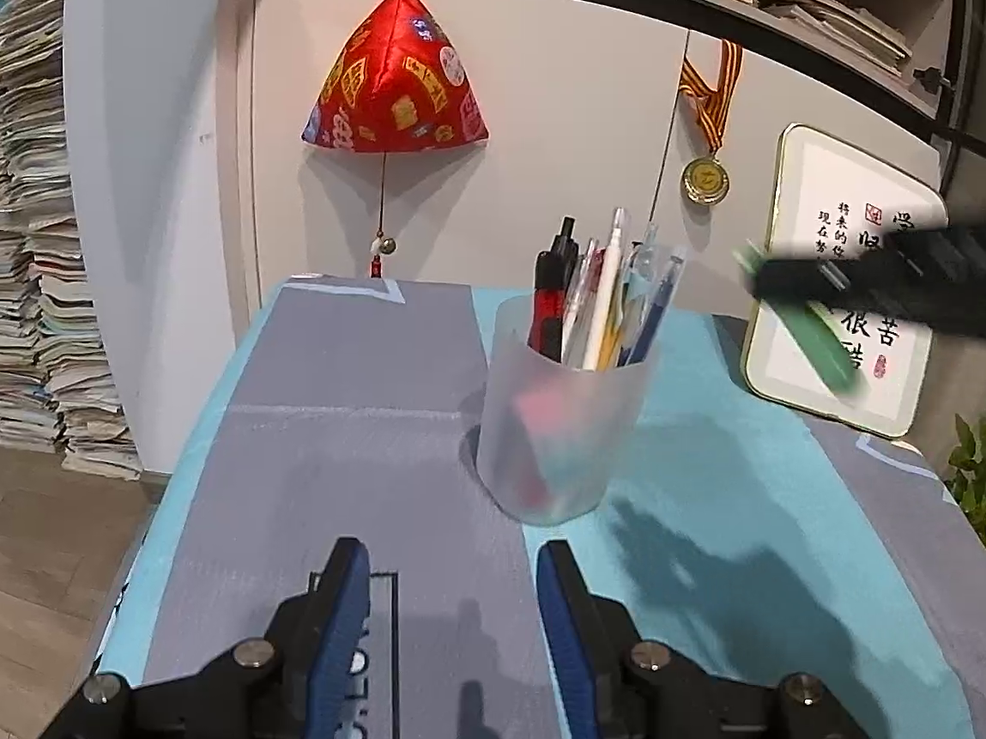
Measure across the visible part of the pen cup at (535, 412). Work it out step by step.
Real span ≈ 6.9 cm
Endpoints: (486, 393), (621, 447)
Span in the image = √((621 - 486)² + (447 - 393)²) = 145 px
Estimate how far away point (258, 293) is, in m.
0.690
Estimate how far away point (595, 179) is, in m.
0.599
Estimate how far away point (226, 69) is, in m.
0.464
